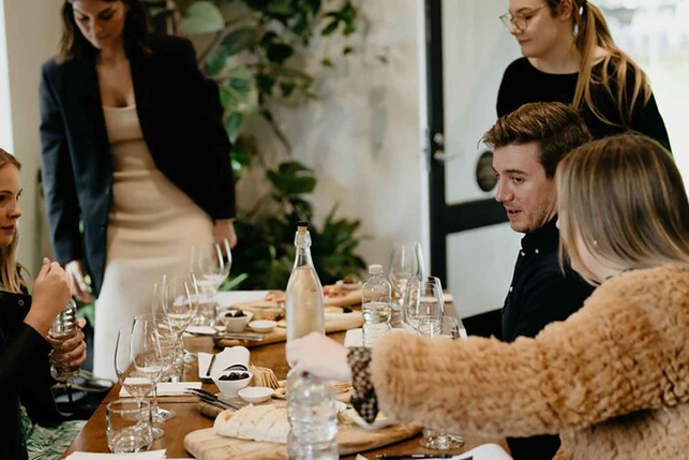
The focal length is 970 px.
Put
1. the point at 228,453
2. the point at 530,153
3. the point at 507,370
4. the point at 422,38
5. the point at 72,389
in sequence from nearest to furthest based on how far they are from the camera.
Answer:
1. the point at 507,370
2. the point at 228,453
3. the point at 530,153
4. the point at 72,389
5. the point at 422,38

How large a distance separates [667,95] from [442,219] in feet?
5.38

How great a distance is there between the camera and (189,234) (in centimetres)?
334

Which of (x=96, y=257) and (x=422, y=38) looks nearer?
(x=96, y=257)

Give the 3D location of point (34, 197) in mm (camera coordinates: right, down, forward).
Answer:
(-1277, -133, 3975)

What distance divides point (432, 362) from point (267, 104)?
391 cm

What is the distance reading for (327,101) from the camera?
202 inches

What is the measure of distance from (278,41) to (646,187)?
12.4 ft

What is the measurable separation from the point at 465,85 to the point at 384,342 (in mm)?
3345

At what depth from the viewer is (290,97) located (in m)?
5.11

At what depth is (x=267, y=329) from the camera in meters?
2.49

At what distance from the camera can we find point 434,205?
14.7 ft

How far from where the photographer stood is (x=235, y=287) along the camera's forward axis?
4.55 meters

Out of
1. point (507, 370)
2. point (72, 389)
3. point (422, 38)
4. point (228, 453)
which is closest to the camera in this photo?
point (507, 370)

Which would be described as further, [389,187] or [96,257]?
[389,187]

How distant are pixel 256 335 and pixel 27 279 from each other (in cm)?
175

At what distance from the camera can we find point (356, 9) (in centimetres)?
505

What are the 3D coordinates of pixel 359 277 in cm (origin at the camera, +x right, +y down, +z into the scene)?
(8, 25, 505)

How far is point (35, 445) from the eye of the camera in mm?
2251

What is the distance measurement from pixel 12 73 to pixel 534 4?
6.58 ft

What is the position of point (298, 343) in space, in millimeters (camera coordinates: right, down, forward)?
(-72, 177, 1508)

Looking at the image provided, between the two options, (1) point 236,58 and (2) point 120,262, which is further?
(1) point 236,58

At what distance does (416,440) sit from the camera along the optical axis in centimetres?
172
